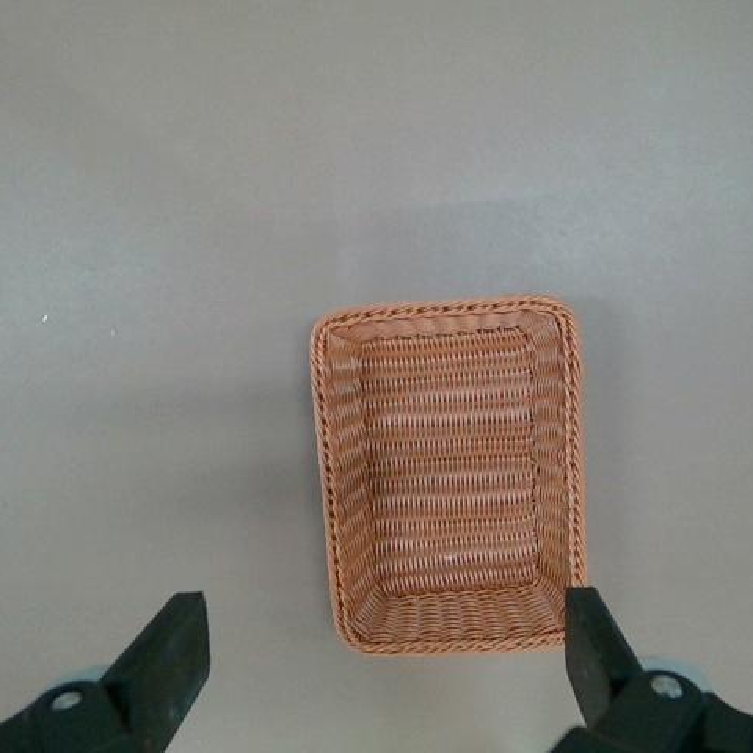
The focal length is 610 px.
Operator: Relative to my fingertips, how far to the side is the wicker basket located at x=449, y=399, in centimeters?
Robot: 3.7 centimeters right.
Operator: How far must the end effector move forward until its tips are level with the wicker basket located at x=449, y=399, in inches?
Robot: 17.3 inches.
